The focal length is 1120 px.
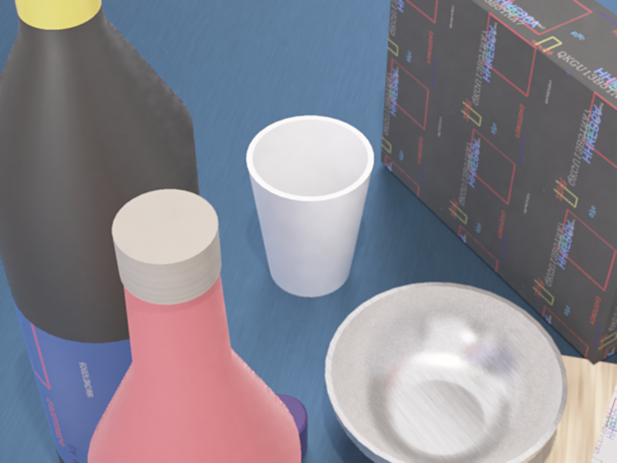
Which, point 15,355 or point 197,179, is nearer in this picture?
point 197,179

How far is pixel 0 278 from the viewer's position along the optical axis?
0.708 metres

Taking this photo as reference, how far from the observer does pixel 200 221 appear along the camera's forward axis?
0.319 meters

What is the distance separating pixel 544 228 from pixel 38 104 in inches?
13.22

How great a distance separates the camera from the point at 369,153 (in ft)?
2.134

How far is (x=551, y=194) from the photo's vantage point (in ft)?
2.050

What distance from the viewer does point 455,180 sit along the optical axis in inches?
27.80

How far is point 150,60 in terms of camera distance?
2.846ft

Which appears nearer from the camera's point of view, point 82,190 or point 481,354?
point 82,190

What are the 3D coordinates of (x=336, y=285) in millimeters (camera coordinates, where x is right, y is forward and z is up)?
(18, 698, -33)

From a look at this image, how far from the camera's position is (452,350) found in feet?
2.138

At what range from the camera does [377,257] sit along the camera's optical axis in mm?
721

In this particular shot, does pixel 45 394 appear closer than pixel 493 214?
Yes

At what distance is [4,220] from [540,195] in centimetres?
32.0

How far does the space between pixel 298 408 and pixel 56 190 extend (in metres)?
0.233

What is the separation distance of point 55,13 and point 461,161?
0.354m

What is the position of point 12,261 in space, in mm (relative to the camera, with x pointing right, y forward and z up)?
(-121, 455, -12)
